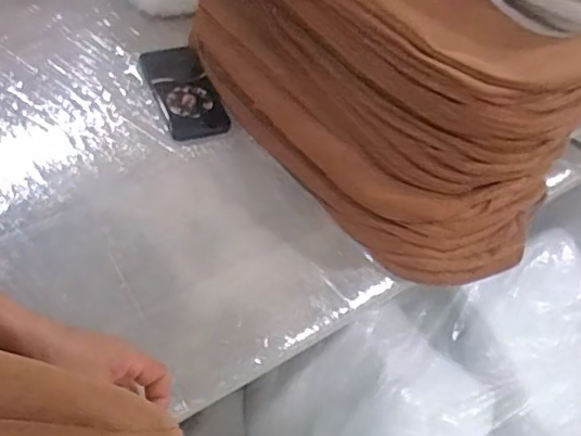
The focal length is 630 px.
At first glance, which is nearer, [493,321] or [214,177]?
[214,177]

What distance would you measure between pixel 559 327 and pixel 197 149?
62.2 cm

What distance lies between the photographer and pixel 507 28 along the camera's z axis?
0.824 metres

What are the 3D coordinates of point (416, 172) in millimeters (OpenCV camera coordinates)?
(127, -45, 683)

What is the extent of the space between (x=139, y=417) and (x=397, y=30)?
1.533 ft

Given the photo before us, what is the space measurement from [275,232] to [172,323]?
163mm

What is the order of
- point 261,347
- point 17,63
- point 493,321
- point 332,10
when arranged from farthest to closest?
point 493,321, point 17,63, point 332,10, point 261,347

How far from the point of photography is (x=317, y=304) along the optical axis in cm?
69.2

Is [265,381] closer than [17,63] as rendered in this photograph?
No

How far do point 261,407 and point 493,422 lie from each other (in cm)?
36.5

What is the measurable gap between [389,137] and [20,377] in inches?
18.22

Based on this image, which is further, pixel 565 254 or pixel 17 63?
pixel 565 254

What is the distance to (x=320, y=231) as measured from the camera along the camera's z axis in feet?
2.429

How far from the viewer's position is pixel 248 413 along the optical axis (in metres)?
1.109

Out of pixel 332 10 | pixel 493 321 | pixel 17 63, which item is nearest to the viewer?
pixel 332 10

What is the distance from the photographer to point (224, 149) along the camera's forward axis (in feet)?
2.583

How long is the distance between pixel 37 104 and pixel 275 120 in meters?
0.306

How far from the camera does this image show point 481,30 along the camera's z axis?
2.661 ft

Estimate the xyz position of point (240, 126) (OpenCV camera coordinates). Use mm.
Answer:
(-66, -116, 811)

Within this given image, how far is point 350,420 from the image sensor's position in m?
0.960

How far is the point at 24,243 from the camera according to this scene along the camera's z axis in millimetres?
647

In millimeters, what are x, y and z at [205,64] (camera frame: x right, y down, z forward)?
(-116, -205, 854)

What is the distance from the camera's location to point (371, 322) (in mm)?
981
